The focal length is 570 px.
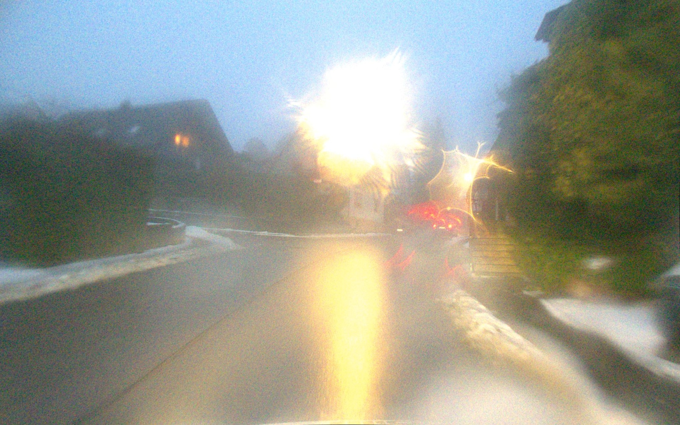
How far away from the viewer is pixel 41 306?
8870 mm

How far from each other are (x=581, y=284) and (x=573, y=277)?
0.43 metres

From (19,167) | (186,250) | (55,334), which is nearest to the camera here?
(55,334)

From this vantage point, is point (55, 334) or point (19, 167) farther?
point (19, 167)

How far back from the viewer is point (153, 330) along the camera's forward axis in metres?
7.11

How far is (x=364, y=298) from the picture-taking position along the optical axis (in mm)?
10553

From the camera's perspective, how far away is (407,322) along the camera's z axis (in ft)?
27.4

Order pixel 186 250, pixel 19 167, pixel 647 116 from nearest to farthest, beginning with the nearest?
pixel 647 116
pixel 19 167
pixel 186 250

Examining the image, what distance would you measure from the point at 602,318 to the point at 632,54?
4143mm

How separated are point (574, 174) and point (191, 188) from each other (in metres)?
31.2

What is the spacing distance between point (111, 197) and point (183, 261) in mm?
2598

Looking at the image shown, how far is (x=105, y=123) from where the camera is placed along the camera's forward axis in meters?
16.2

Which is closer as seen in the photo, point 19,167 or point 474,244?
point 19,167

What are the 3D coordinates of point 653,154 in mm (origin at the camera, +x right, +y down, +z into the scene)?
(4840, -816, 8981)

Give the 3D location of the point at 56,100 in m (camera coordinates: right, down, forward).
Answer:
(-7.16, -2.57, 14.18)

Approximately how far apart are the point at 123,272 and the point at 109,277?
678 mm

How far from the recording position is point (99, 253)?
15133 millimetres

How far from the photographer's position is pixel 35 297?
31.4 ft

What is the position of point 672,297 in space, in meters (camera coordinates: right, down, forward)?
(3.57, 0.92, 6.25)

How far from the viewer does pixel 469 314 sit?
8.63 metres

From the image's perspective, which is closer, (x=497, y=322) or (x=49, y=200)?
(x=497, y=322)

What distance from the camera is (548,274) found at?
1117 cm

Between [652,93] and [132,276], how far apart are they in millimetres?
11018
